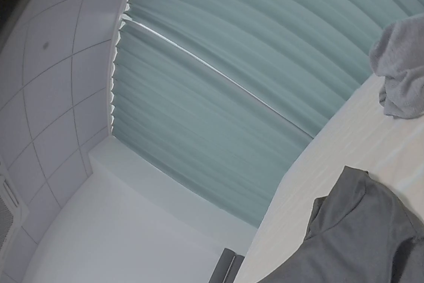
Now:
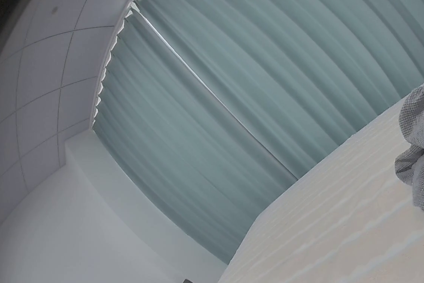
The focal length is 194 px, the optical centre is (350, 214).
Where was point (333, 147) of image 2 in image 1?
[341, 101]
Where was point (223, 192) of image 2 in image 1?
[248, 163]
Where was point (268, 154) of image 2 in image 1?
[283, 120]
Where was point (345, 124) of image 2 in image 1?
[349, 79]
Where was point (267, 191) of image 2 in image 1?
[288, 154]
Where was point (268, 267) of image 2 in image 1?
[297, 197]
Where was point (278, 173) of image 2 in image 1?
[295, 135]
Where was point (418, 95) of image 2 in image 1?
[377, 43]
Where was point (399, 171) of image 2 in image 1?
[382, 100]
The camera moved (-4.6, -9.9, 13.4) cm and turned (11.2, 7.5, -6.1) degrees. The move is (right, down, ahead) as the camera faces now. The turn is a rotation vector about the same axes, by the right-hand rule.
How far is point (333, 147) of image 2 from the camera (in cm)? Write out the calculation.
In image 1: (341, 101)
Lens distortion: too large to triangulate
Depth ≈ 142.0 cm
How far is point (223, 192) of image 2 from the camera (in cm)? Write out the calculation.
In image 1: (248, 163)
Lens distortion: too large to triangulate
Depth ≈ 169.5 cm
